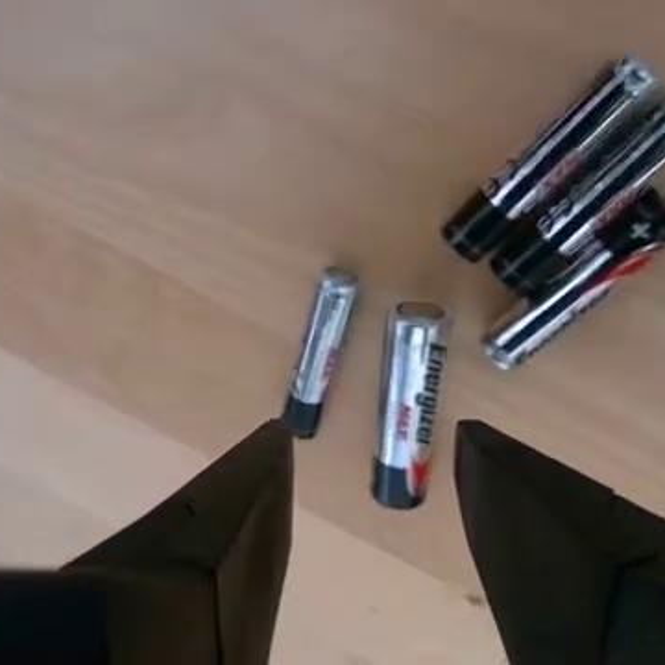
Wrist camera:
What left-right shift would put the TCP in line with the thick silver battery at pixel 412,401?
0.007 m to the right
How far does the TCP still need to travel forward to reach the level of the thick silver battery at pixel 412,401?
0.020 m
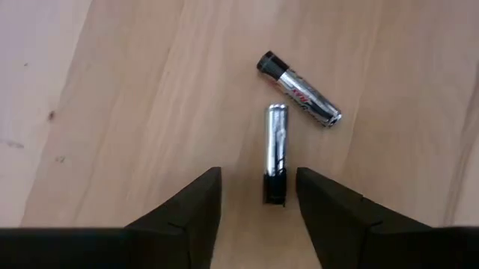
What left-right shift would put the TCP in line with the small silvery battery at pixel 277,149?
0.005 m to the right
